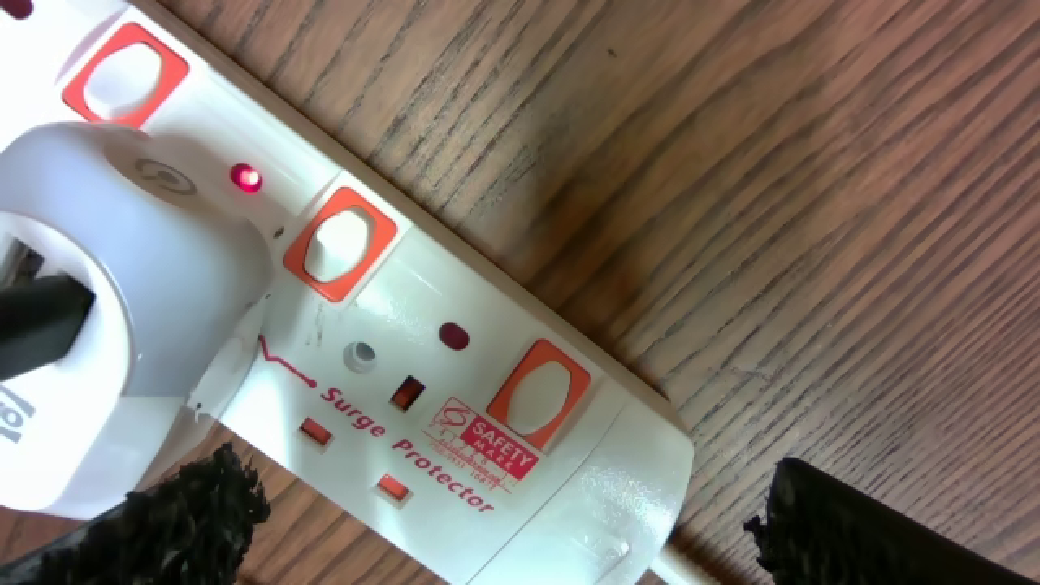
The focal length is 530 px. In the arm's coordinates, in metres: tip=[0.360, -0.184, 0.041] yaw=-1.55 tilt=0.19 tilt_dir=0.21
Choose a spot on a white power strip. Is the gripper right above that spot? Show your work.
White power strip: at (537, 439)
Spot straight below the gripper: (519, 421)
Offset right in the picture ≈ 0.004 m
Offset up in the picture ≈ -0.004 m
Picture right, in the arm's axes = (cos(yaw), sin(yaw)) = (cos(-1.55), sin(-1.55)) = (0.021, -1.000)
Picture up, in the arm's axes = (-sin(yaw), cos(yaw)) = (1.000, 0.021)
Move = offset right · picture right + offset up · picture up = 0.004 · (0.021, -1.000) + (-0.004) · (1.000, 0.021) = (-0.004, -0.004) m
Target = tip + move = (0.360, -0.184) + (-0.004, -0.004) = (0.356, -0.188) m
Length of the move = √((-0.004)² + (-0.004)²) = 0.006 m
Lined up (within 0.02 m)? 0.006 < 0.02, so yes
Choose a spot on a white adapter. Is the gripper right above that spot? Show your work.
White adapter: at (98, 358)
Spot straight below the gripper: (519, 421)
Offset right in the picture ≈ -0.065 m
Offset up in the picture ≈ 0.026 m
Picture right, in the arm's axes = (cos(yaw), sin(yaw)) = (cos(-1.55), sin(-1.55)) = (0.021, -1.000)
Picture up, in the arm's axes = (-sin(yaw), cos(yaw)) = (1.000, 0.021)
Move = offset right · picture right + offset up · picture up = -0.065 · (0.021, -1.000) + 0.026 · (1.000, 0.021) = (0.025, 0.066) m
Target = tip + move = (0.360, -0.184) + (0.025, 0.066) = (0.385, -0.118) m
Length of the move = √(0.025² + 0.066²) = 0.071 m
Lined up (within 0.02 m)? 0.071 ≥ 0.02, so no
